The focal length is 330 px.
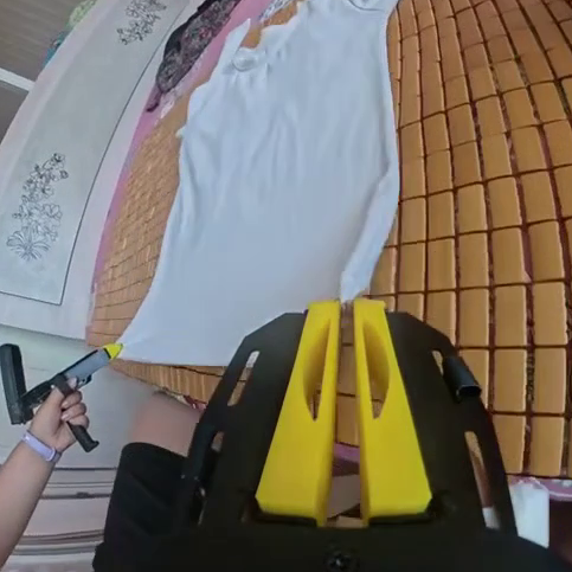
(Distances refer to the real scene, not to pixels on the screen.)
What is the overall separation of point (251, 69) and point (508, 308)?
593 millimetres

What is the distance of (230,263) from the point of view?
0.399m

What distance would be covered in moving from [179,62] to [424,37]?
1.124 metres

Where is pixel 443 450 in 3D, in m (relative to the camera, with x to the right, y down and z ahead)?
(0.033, 0.036, 0.060)

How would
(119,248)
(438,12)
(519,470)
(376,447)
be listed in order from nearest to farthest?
(376,447), (519,470), (438,12), (119,248)

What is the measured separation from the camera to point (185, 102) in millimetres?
873

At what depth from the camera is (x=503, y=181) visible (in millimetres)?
185

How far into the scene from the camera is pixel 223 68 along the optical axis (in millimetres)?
648

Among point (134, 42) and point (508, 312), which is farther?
point (134, 42)

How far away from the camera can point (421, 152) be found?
0.243 metres

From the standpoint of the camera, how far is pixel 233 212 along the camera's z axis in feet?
1.396

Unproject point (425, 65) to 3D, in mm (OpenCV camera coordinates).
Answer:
(127, -217, 263)

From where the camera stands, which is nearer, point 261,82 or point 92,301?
point 261,82

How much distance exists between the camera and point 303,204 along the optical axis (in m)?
0.329

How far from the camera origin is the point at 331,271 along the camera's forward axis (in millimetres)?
277

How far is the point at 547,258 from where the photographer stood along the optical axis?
15.4 cm

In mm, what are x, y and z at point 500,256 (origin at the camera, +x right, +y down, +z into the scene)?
(132, -20, 177)

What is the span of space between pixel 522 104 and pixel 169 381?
0.521 meters

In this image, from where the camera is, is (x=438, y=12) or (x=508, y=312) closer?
(x=508, y=312)

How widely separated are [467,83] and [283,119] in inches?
9.72

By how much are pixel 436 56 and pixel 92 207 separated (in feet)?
4.127

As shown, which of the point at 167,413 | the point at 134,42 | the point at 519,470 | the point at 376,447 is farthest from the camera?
the point at 134,42

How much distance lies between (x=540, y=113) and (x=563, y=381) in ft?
0.604
